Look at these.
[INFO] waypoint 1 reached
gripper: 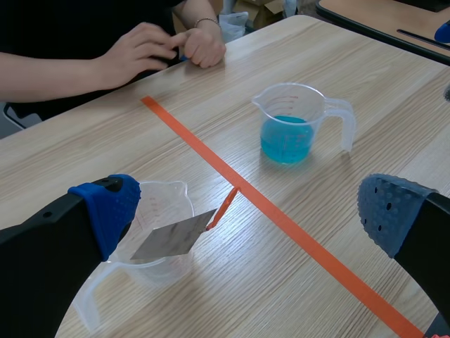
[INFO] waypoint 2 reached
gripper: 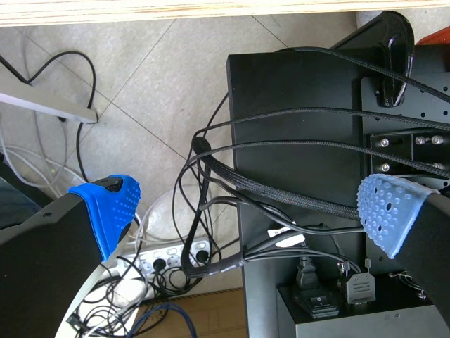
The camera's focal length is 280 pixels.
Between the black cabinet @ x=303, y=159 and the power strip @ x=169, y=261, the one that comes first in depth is the black cabinet.
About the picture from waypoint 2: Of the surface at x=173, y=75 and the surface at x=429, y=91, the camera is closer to the surface at x=429, y=91.
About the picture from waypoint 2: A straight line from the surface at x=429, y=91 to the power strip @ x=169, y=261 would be 77.4 cm long.
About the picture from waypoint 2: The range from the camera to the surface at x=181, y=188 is 74.5 cm.
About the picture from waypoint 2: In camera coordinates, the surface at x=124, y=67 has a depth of 79.3 cm.
